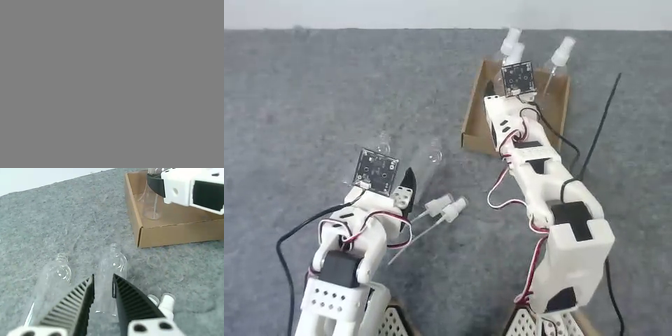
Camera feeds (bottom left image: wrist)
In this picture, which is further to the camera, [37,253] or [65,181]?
[65,181]

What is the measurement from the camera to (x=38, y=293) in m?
0.26

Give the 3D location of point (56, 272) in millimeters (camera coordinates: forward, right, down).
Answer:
(282, -98, 36)

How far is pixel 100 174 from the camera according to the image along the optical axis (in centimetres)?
48.4

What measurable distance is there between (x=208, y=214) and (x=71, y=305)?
0.36m

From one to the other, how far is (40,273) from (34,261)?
3.3 cm

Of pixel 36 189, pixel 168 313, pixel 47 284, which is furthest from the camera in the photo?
pixel 36 189

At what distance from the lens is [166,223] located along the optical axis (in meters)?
0.34

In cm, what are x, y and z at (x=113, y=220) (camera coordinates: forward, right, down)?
(35.7, 0.6, -7.4)

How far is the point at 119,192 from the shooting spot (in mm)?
421

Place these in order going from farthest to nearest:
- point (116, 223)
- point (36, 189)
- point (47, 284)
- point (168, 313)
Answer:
point (36, 189)
point (116, 223)
point (47, 284)
point (168, 313)

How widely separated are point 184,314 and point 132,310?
16.9 centimetres

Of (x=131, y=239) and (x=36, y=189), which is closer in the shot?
(x=131, y=239)

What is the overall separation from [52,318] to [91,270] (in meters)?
0.20

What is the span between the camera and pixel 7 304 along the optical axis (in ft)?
0.84

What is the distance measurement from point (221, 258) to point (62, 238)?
0.995 feet

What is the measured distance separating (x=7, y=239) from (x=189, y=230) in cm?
36.5

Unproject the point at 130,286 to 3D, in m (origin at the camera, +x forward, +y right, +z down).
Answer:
(0.118, 0.014, 0.025)

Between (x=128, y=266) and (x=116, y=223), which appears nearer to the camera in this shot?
(x=128, y=266)

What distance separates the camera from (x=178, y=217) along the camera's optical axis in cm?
35.3

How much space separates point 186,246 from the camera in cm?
29.3

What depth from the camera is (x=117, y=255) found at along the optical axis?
0.29 metres

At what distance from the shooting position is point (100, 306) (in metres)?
0.24
